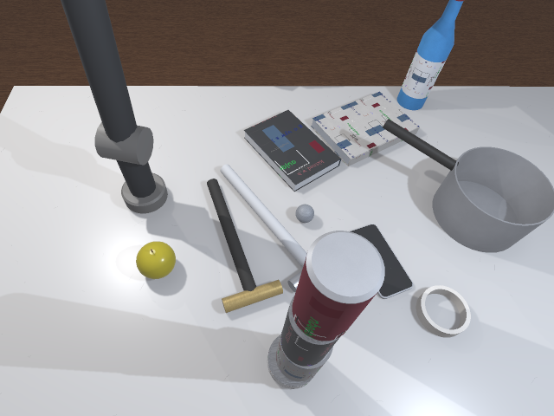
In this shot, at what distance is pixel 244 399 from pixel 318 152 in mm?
540

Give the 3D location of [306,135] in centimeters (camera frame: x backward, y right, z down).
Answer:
(-89.1, 7.4, -17.8)

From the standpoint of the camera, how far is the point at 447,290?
0.687 m

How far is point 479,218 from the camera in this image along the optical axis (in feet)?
2.289

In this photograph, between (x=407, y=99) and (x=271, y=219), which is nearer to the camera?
(x=271, y=219)

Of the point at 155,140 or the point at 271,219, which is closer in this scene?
the point at 271,219

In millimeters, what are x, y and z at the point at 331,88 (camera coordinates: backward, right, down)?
(-1042, 156, -343)

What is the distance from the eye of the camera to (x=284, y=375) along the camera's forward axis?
57.3cm

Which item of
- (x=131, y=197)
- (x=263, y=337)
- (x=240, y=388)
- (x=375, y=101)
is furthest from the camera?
(x=375, y=101)

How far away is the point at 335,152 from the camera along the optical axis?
901mm

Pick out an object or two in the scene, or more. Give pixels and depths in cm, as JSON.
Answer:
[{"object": "hammer", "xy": [239, 259], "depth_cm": 69.2}, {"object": "book", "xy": [362, 127], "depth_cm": 91.9}]

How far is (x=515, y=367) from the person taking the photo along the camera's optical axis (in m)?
0.639

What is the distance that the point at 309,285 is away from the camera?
0.299 m

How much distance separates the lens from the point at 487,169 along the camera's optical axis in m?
0.831

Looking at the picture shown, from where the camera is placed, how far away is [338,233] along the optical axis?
0.313 m

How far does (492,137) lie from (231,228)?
0.750m

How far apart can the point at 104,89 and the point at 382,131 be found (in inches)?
25.42

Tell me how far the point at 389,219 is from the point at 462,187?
0.215 metres
